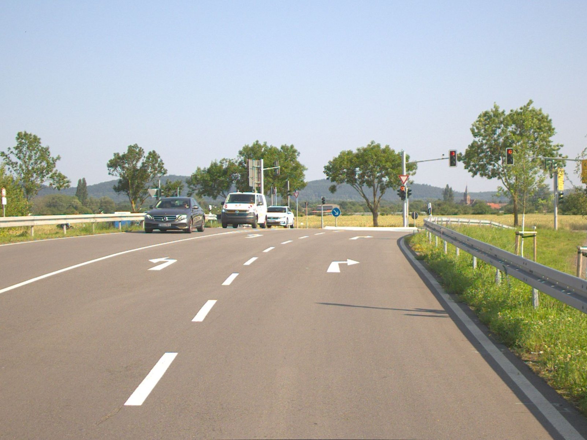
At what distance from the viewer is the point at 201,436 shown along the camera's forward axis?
798cm

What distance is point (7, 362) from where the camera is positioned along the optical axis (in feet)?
36.8

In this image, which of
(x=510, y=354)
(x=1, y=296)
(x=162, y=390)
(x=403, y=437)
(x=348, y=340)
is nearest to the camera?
(x=403, y=437)

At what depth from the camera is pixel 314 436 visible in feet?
26.3

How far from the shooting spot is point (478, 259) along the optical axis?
24726mm

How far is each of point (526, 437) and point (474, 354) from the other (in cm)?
423

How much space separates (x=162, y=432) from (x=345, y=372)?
3.11 metres

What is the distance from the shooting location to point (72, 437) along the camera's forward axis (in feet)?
25.9

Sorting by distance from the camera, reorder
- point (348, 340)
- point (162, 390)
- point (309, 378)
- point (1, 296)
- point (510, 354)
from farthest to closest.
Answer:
point (1, 296), point (348, 340), point (510, 354), point (309, 378), point (162, 390)

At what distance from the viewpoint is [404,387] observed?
1008 centimetres

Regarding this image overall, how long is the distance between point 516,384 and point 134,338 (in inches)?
178

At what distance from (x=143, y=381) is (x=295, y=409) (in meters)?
1.72

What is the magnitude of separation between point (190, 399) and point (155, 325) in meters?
5.38

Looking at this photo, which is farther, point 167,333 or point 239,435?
point 167,333

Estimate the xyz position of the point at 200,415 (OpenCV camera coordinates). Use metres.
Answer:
(-0.65, 1.35, 8.75)

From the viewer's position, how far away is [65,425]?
828 cm

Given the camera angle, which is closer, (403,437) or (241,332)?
(403,437)

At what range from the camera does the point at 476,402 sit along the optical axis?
9.54 metres

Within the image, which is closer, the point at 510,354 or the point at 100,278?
the point at 510,354

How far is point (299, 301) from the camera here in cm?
1798

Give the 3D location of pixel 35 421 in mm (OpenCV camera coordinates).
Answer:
(-1721, 1332, 8405)

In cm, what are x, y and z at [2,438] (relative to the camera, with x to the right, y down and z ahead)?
(-179, 134, 776)

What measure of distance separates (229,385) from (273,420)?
152 cm
